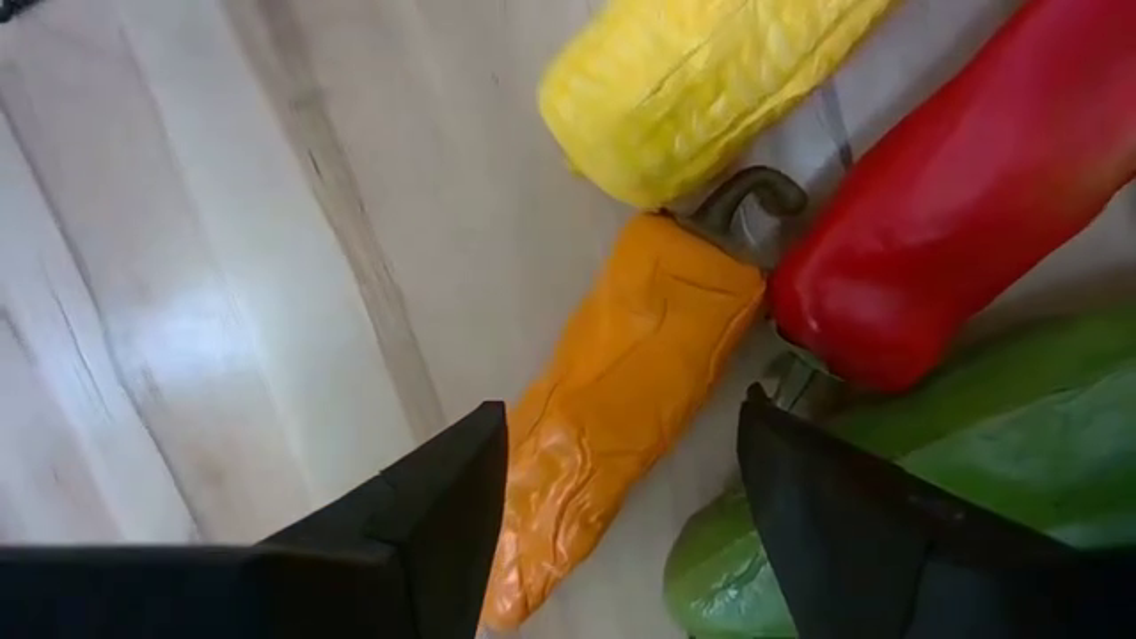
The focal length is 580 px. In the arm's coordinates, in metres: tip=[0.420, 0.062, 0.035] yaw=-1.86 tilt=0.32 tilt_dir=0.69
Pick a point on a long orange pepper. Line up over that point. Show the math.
Long orange pepper: pixel (620, 384)
Spot straight below the gripper: (635, 407)
Offset right in the picture ≈ -0.003 m
Offset up in the picture ≈ 0.004 m
Picture right, in the arm's axes = (cos(yaw), sin(yaw)) = (cos(-1.86), sin(-1.86)) = (-0.285, -0.958)
Picture up, in the arm's axes = (-sin(yaw), cos(yaw)) = (0.958, -0.285)
Move = offset right * picture right + offset up * picture up = -0.003 * (-0.285, -0.958) + 0.004 * (0.958, -0.285) = (0.005, 0.002) m
Target = tip + move = (0.420, 0.062) + (0.005, 0.002) = (0.425, 0.064) m
Length of the move = sqrt(0.005^2 + 0.002^2) = 0.005 m
Lined up to begin with (within 0.02 m)? 0.005 < 0.02, so yes
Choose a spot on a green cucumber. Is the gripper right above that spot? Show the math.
Green cucumber: pixel (1030, 453)
Spot straight below the gripper: (635, 407)
Offset right in the picture ≈ 0.071 m
Offset up in the picture ≈ -0.003 m
Picture right, in the arm's axes = (cos(yaw), sin(yaw)) = (cos(-1.86), sin(-1.86)) = (-0.285, -0.958)
Picture up, in the arm's axes = (-sin(yaw), cos(yaw)) = (0.958, -0.285)
Move = offset right * picture right + offset up * picture up = 0.071 * (-0.285, -0.958) + (-0.003) * (0.958, -0.285) = (-0.023, -0.067) m
Target = tip + move = (0.420, 0.062) + (-0.023, -0.067) = (0.397, -0.005) m
Length of the move = sqrt((-0.023)^2 + (-0.067)^2) = 0.071 m
Lined up (within 0.02 m)? 0.071 >= 0.02, so no
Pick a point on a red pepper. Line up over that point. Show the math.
Red pepper: pixel (961, 196)
Spot straight below the gripper: (635, 407)
Offset right in the picture ≈ 0.054 m
Offset up in the picture ≈ 0.041 m
Picture right, in the arm's axes = (cos(yaw), sin(yaw)) = (cos(-1.86), sin(-1.86)) = (-0.285, -0.958)
Picture up, in the arm's axes = (-sin(yaw), cos(yaw)) = (0.958, -0.285)
Move = offset right * picture right + offset up * picture up = 0.054 * (-0.285, -0.958) + 0.041 * (0.958, -0.285) = (0.024, -0.063) m
Target = tip + move = (0.420, 0.062) + (0.024, -0.063) = (0.444, -0.001) m
Length of the move = sqrt(0.024^2 + (-0.063)^2) = 0.067 m
Lined up to begin with (within 0.02 m)? 0.067 >= 0.02, so no
